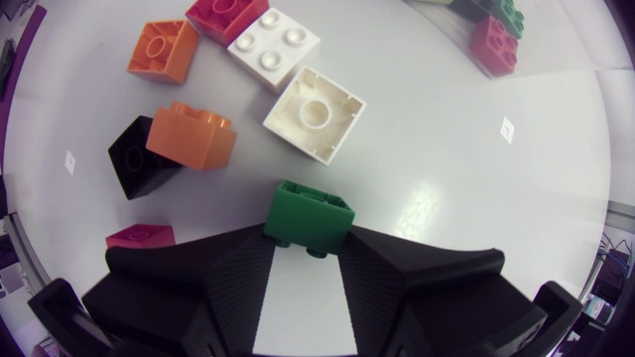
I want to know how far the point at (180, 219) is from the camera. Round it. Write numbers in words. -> Eleven centimetres.
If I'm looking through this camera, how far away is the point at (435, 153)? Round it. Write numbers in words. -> Twelve centimetres.
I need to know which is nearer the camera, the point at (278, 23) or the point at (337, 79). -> The point at (278, 23).
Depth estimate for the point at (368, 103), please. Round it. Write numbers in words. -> Eleven centimetres.
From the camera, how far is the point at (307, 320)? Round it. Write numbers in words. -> Twelve centimetres.
